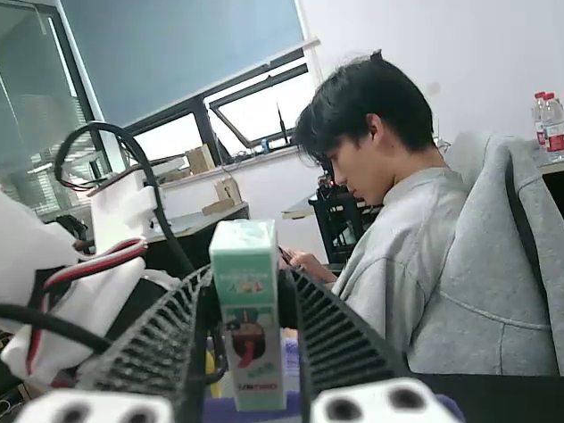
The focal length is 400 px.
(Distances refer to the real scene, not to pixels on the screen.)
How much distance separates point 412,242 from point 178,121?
2.505 m

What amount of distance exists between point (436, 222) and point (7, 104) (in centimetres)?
310.5

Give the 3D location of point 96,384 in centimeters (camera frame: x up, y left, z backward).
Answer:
(-3.6, 3.9, -8.5)

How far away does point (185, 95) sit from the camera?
2604 mm

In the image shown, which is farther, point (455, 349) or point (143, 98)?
point (143, 98)

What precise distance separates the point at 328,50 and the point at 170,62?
107.6cm

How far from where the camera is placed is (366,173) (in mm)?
680

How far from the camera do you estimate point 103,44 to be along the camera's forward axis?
2811mm

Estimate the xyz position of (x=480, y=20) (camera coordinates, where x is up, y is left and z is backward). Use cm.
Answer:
(84.1, -87.6, -176.2)

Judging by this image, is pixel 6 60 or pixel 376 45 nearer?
pixel 376 45

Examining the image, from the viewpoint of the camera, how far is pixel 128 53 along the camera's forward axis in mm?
2725

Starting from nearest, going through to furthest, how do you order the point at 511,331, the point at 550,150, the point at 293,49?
1. the point at 511,331
2. the point at 550,150
3. the point at 293,49

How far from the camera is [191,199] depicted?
293.7 centimetres

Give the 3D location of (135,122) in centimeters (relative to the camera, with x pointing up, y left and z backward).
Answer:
(62.9, 103.9, -288.1)

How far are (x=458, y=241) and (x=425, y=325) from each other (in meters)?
0.121

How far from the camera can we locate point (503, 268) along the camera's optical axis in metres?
0.485

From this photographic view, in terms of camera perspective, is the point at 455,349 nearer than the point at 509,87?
Yes

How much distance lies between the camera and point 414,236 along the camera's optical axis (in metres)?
0.543

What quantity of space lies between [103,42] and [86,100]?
0.457 meters

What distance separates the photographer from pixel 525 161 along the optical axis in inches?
18.95

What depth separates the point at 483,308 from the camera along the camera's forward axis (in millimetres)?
496

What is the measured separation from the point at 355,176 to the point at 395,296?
9.25 inches

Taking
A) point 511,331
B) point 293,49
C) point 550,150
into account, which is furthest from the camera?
point 293,49
